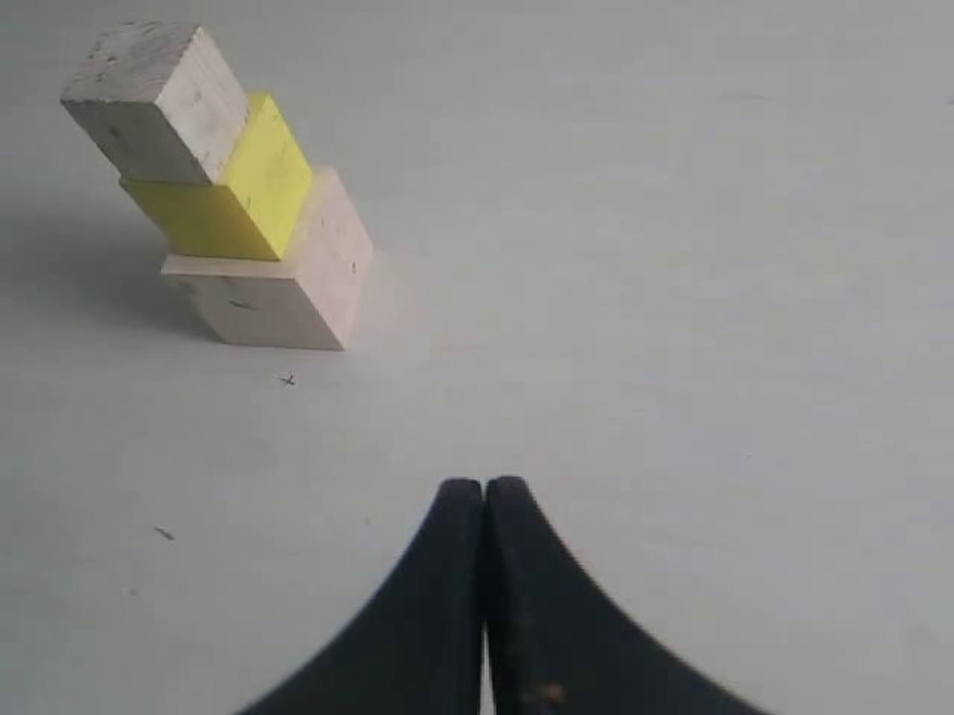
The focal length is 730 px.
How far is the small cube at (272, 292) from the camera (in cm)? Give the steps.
Actual size ≈ 10.8 cm
Edges: (212, 327), (367, 238)
Apparent size = √((367 − 212)² + (327 − 238)²) = 179 px
Depth = focal length × actual size ÷ apparent size = 730 × 10.8 ÷ 179 = 44.0 cm
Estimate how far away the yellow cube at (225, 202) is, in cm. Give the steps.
Actual size ≈ 8.2 cm
Edges: (169, 239), (301, 153)
Apparent size = √((301 − 169)² + (239 − 153)²) = 158 px
Depth = focal length × actual size ÷ apparent size = 730 × 8.2 ÷ 158 = 37.9 cm
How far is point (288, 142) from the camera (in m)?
0.385
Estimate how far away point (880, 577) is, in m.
0.328
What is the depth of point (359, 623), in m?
0.077
